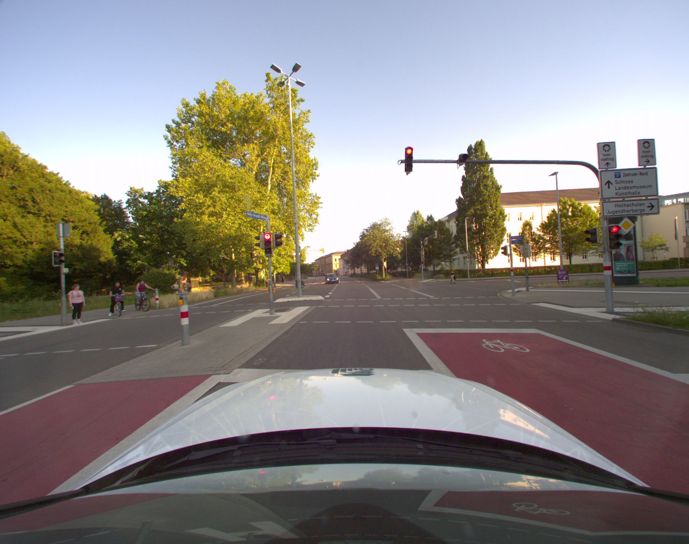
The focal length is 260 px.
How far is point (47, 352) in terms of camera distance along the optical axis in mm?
6315

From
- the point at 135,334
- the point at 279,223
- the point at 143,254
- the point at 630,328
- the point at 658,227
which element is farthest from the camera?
the point at 658,227

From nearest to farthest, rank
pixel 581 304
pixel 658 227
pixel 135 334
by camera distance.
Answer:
pixel 135 334
pixel 581 304
pixel 658 227

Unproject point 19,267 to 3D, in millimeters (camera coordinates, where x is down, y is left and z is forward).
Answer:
(-325, 31926, 24970)

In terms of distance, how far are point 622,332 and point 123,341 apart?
1286 cm

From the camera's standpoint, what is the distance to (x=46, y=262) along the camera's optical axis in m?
24.6

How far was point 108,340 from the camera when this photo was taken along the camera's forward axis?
24.1ft

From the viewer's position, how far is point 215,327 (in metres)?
8.21

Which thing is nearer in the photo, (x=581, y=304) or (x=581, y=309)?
(x=581, y=309)

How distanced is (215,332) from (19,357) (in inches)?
161

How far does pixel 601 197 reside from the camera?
29.0 ft

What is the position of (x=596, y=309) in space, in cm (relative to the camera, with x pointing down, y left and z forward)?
(141, -908, 948)

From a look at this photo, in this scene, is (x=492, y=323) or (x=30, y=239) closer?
(x=492, y=323)

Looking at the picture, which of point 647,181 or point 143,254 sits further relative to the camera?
point 143,254

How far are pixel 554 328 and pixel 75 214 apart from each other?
133 feet

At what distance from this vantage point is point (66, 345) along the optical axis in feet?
23.0

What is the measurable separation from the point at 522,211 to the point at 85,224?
67.4 m

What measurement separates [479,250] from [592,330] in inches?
1512

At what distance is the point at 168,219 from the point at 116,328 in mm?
41017

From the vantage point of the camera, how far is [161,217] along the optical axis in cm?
4247

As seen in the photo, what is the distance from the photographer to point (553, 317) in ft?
28.1

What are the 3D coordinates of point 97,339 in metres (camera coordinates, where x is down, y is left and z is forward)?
(2.00, 7.42, 7.61)

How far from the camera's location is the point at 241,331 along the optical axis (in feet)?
23.7
